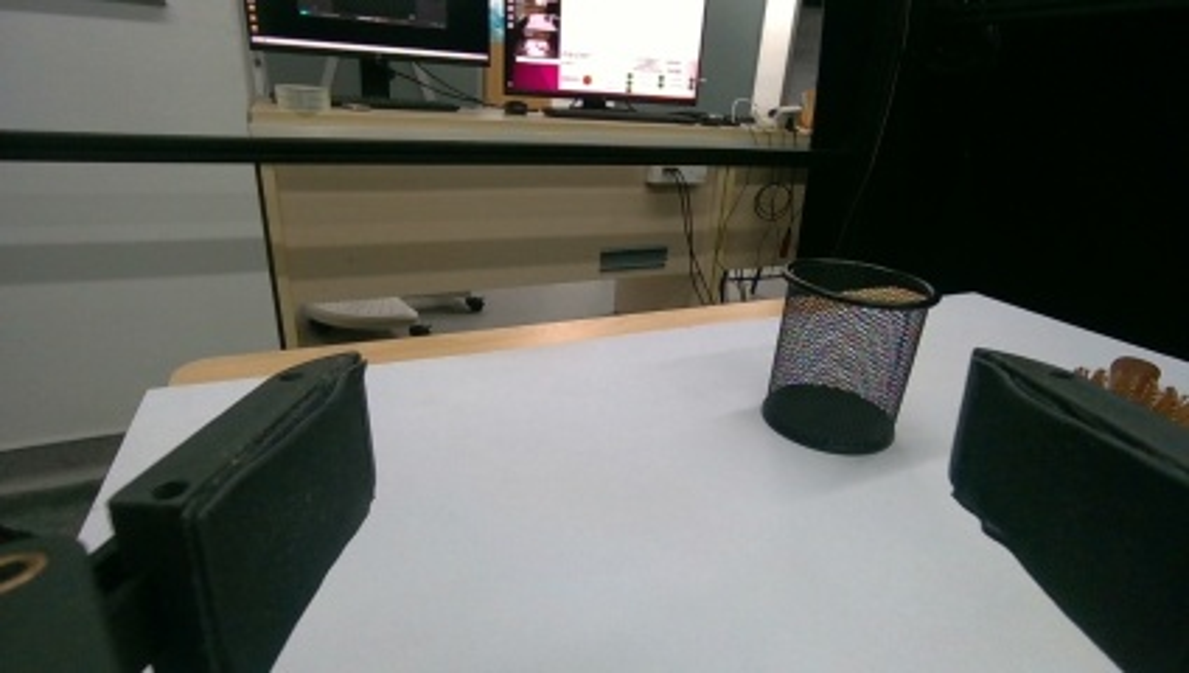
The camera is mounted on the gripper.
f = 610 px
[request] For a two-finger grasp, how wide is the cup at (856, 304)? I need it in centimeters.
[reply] About 7.5 cm.
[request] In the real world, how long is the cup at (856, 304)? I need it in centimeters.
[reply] About 12.4 cm.
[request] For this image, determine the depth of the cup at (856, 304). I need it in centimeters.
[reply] About 32.9 cm.
